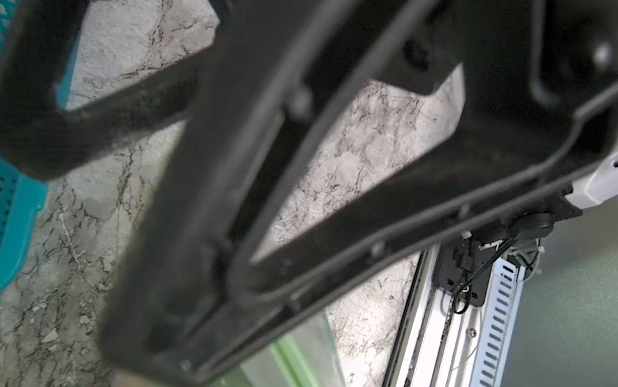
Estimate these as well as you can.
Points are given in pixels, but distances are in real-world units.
- point (432, 283) to point (83, 365) straight line: 352 mm
- range to point (53, 12): 84 mm
- how much farther point (445, 281) is than point (83, 365): 113 mm
- which nearer point (464, 268) or point (83, 342): point (83, 342)
- point (432, 283) depth: 432 mm
- point (98, 234) depth from viewpoint: 356 mm
- Distance (point (464, 268), point (445, 281)): 28 mm
